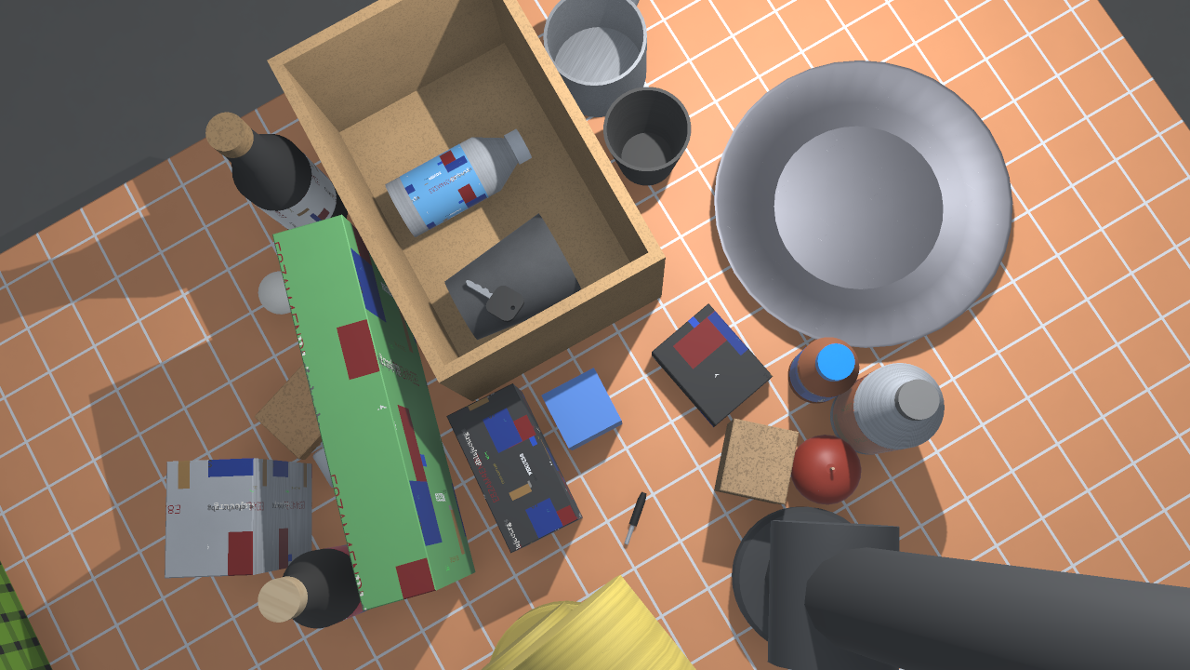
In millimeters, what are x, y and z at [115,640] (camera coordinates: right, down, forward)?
(-434, 277, 989)

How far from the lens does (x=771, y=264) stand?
1.004 meters

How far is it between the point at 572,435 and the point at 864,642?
33.5cm

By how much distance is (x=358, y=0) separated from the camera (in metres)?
2.044

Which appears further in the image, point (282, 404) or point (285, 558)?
point (282, 404)

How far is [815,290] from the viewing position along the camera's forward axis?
1.002 metres

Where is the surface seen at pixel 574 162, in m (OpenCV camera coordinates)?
(-0.020, -0.162, 1.023)

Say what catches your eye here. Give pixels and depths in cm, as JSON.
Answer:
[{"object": "bottle", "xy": [823, 370], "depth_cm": 89.1}]

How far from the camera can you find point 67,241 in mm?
1046

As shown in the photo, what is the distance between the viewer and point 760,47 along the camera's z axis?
1.046 m

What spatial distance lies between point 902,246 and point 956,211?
0.193 feet

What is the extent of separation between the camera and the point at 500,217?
3.376 ft

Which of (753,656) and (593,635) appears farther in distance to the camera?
(753,656)

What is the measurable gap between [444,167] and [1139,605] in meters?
0.685

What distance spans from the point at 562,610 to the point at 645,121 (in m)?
0.447

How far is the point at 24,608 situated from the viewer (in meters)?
0.997

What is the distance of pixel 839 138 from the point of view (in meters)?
1.025

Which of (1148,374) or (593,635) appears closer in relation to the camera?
(593,635)
